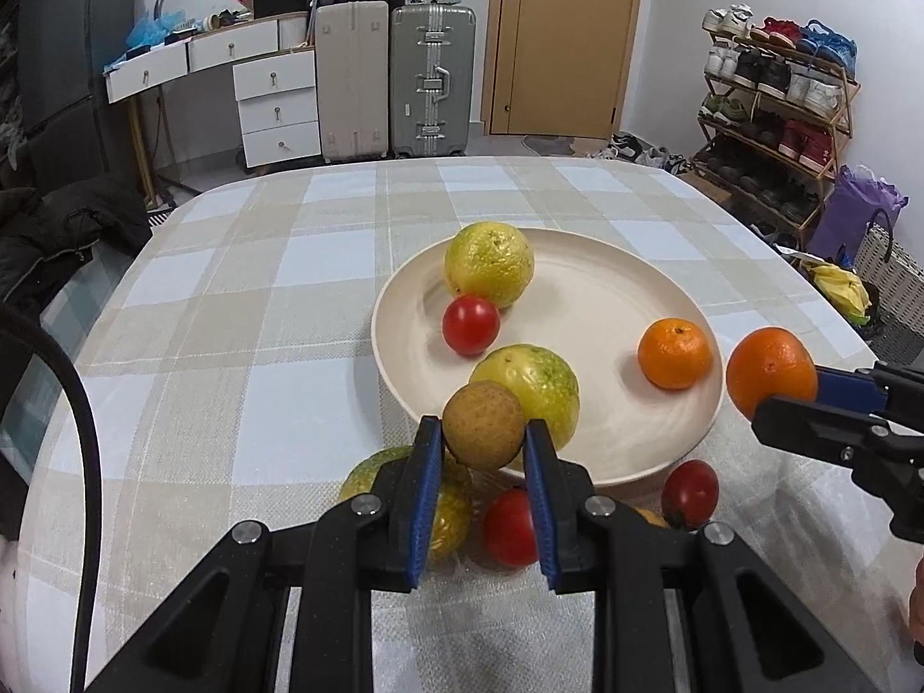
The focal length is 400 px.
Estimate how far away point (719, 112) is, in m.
1.682
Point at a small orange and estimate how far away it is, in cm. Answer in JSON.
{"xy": [674, 352], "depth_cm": 23.4}
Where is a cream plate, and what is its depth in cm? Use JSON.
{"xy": [589, 283], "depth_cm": 32.8}
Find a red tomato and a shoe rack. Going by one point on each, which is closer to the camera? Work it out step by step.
Red tomato: at (471, 325), depth ~ 24.7 cm
Shoe rack: at (776, 97), depth ~ 124.2 cm
Depths: 24.7 < 124.2
Answer: red tomato
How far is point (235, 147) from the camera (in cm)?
221.0
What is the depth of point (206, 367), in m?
0.240
